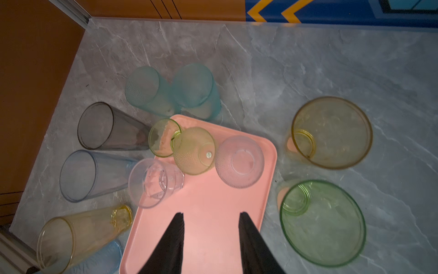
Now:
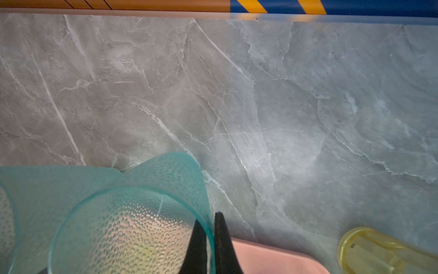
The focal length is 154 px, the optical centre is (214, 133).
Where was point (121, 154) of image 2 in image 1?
hidden
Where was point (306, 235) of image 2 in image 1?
[267, 133]
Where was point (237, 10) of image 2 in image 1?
[249, 20]
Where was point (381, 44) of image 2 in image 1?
[325, 39]
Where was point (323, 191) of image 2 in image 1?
[280, 112]
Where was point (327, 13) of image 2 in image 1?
[301, 22]
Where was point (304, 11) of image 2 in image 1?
[288, 21]
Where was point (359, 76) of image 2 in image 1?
[309, 55]
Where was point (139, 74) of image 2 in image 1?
[193, 51]
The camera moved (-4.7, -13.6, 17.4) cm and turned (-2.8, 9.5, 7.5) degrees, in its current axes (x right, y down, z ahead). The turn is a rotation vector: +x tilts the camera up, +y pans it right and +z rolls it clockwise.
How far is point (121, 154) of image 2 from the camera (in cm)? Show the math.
Match in image 1: hidden, so can't triangulate
Depth ≈ 20.7 cm
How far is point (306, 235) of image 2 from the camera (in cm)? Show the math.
Match in image 1: (267, 133)
Lens distortion: small, but non-square pixels can throw off triangulation
Depth ≈ 17.3 cm
